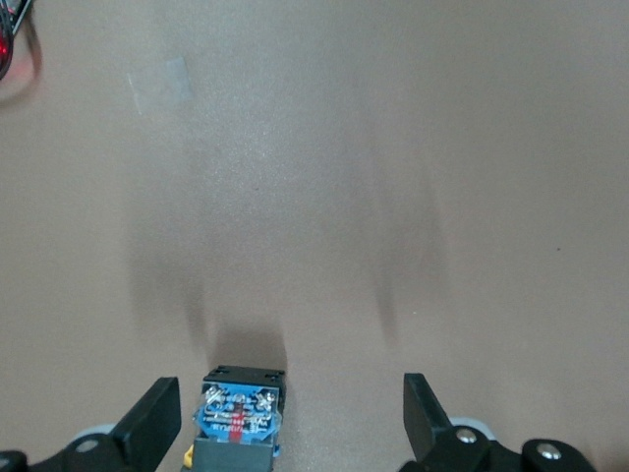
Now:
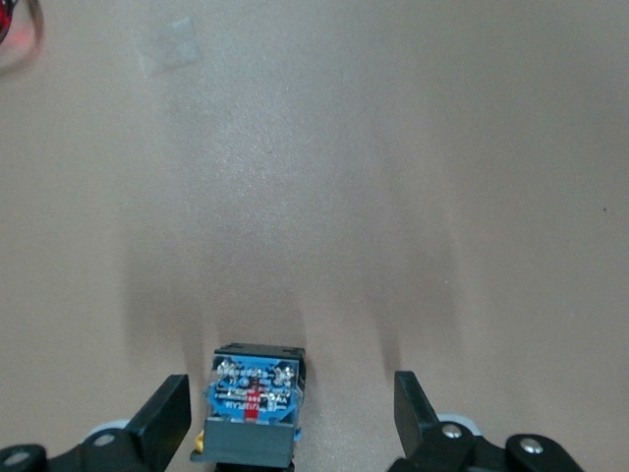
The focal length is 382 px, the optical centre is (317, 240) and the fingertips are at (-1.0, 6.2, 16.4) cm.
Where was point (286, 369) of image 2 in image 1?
[267, 394]
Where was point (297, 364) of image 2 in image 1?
[277, 390]
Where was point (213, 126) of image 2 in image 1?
[204, 162]
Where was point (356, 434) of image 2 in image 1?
[330, 447]
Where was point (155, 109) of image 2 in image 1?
[149, 145]
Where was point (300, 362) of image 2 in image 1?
[280, 388]
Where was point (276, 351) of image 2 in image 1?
[259, 377]
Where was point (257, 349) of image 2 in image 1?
[241, 375]
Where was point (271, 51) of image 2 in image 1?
[260, 92]
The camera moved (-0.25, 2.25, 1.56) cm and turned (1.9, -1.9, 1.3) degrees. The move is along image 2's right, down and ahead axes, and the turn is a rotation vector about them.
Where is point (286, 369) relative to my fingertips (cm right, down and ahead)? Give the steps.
Match in image 1: (267, 394)
Lens distortion: small
Corrected for the turn = (267, 394) rotated by (-1.9, 1.9, -1.3) degrees = (283, 409)
Parallax in y = 409 − 369 = 40 px
Pixels from centre = 409 − 240 = 169 px
Depth = (focal length × move down − pixels from centre × move ahead) / parallax = (382 × 2.25 − 169 × 1.56) / 40 = (859.5 − 263.64) / 40 = 595.86 / 40 = 14.9 cm
Right of the camera = (x − centre x) × depth / focal length = (286 − 317) × 14.9 / 382 = -1.2 cm
Down from the camera = (y − centre y) × depth / focal length = (369 − 240) × 14.9 / 382 = 5.0 cm
From the fingertips = (right, down, depth) − fingertips = (-1.2, 5.0, 14.9) − (-1.0, 6.2, 16.4) = (-0.2, -1.2, -1.5) cm
Between the fingers? maybe
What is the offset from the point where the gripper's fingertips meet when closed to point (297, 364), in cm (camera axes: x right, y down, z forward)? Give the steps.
Match in image 1: (277, 390)
Lens distortion: small
Corrected for the turn = (277, 390) rotated by (-1.9, 1.9, -1.3) degrees = (293, 405)
Parallax in y = 405 − 364 = 41 px
Pixels from centre = 405 − 240 = 165 px
Depth = (focal length × move down − pixels from centre × move ahead) / parallax = (382 × 2.25 − 165 × 1.56) / 41 = (859.5 − 257.4) / 41 = 602.1 / 41 = 14.7 cm
Right of the camera = (x − centre x) × depth / focal length = (297 − 317) × 14.7 / 382 = -0.8 cm
Down from the camera = (y − centre y) × depth / focal length = (364 − 240) × 14.7 / 382 = 4.8 cm
From the fingertips = (right, down, depth) − fingertips = (-0.8, 4.8, 14.7) − (-1.0, 6.2, 16.4) = (0.2, -1.4, -1.7) cm
Between the fingers? maybe
